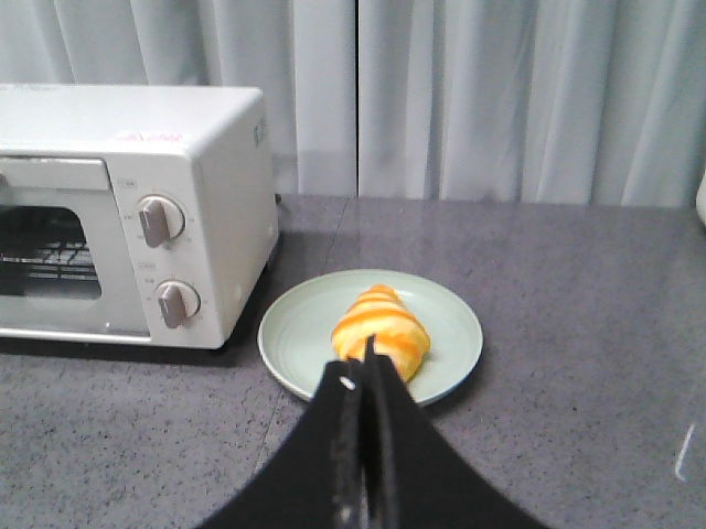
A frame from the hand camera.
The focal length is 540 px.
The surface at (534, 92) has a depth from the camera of 72 centimeters.
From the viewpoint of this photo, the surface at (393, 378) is 10 centimeters away.
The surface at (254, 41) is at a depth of 71 centimeters.
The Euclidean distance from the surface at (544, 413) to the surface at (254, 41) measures 56 centimeters.
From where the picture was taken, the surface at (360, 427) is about 9 centimeters away.
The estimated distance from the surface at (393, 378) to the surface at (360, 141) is 69 centimeters.
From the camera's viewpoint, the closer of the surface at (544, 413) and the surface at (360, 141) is the surface at (544, 413).
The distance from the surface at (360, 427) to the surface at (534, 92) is 71 centimeters.
